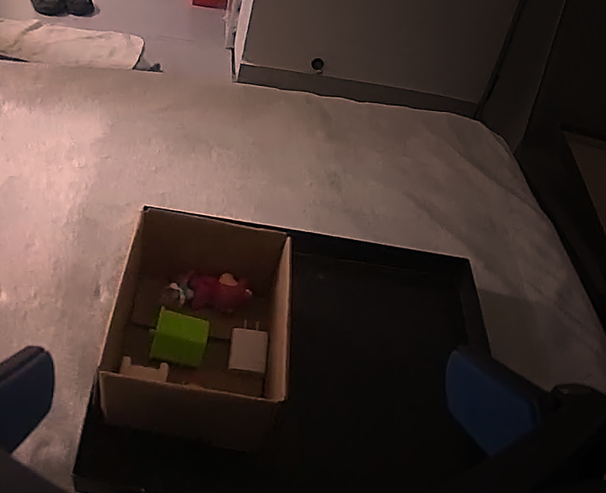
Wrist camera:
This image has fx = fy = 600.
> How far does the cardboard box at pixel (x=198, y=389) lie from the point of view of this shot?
1.5 ft.
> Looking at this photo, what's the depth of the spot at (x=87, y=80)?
3.2 ft.
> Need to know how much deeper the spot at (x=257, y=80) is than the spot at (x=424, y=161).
3.5 ft.
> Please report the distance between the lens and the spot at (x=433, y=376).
2.2 ft.
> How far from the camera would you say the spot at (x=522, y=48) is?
6.5 ft.
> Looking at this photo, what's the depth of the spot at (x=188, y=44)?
7.3 ft.
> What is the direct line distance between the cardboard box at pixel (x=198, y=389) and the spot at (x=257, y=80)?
5.7 ft.
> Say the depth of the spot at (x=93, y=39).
6.6 ft.
